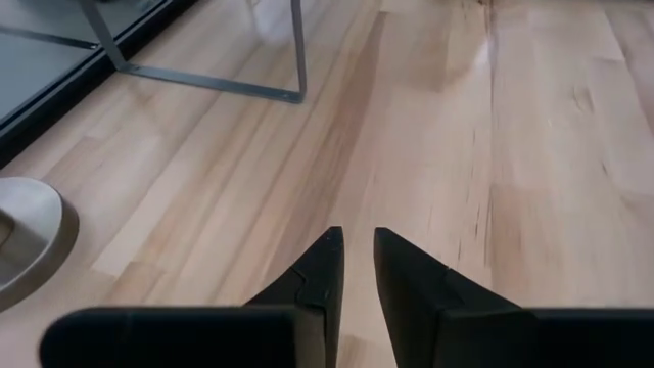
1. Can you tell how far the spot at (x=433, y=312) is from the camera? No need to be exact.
6 cm
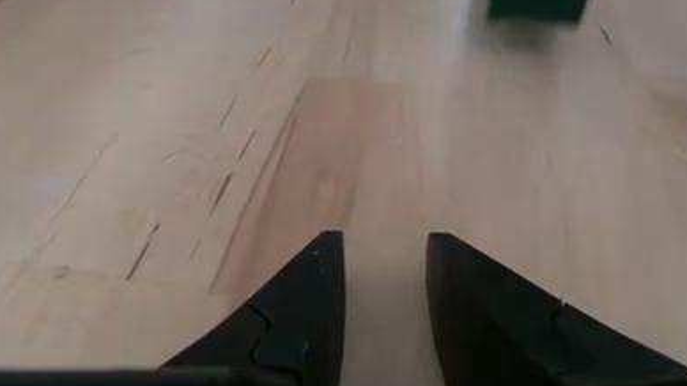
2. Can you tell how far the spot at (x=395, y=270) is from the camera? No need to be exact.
12 cm
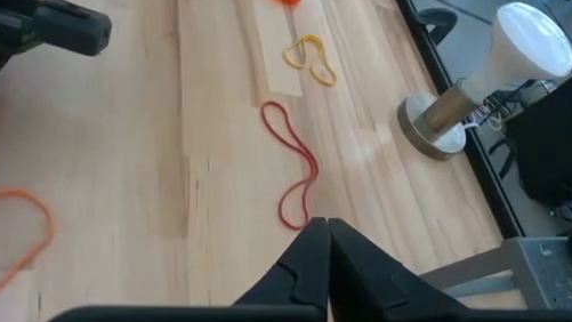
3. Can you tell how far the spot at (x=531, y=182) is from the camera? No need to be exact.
222 cm
